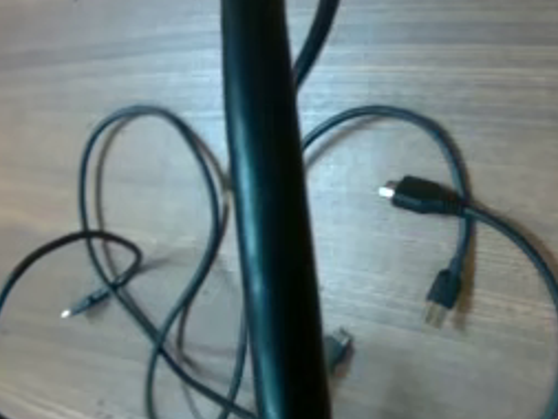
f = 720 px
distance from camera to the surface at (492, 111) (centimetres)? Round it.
around 40 centimetres

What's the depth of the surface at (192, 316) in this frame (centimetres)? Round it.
around 51 centimetres

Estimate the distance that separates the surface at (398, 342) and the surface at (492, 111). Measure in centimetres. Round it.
around 15 centimetres

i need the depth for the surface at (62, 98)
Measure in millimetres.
around 594 millimetres

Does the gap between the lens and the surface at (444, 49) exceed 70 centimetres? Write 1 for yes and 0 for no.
0

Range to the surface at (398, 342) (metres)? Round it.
around 0.42 metres

